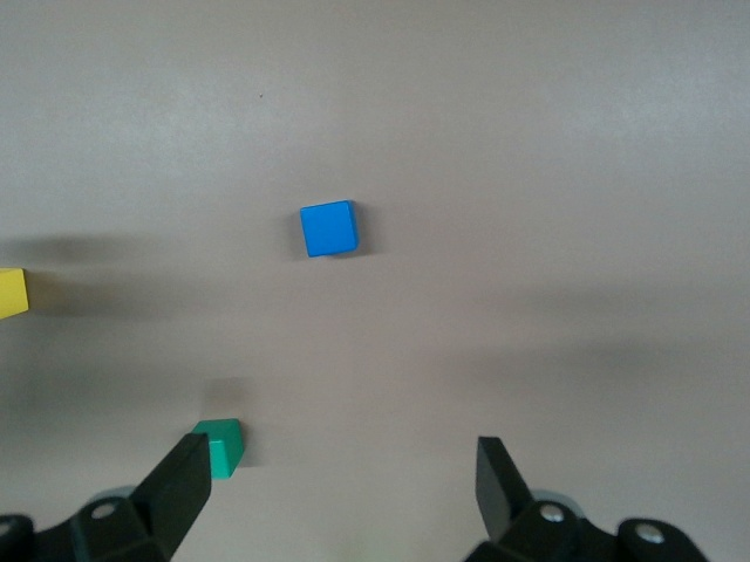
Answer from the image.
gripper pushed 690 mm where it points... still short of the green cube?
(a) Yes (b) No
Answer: (b)
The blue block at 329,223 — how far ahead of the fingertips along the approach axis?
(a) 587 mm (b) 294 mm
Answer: (b)
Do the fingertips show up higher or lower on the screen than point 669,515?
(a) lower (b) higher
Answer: (b)
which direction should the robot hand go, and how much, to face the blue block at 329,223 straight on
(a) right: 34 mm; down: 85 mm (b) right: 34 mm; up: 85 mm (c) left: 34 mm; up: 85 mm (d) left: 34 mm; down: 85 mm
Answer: (c)
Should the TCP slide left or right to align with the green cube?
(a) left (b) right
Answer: (a)
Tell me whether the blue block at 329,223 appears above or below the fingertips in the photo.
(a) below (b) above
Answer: (b)
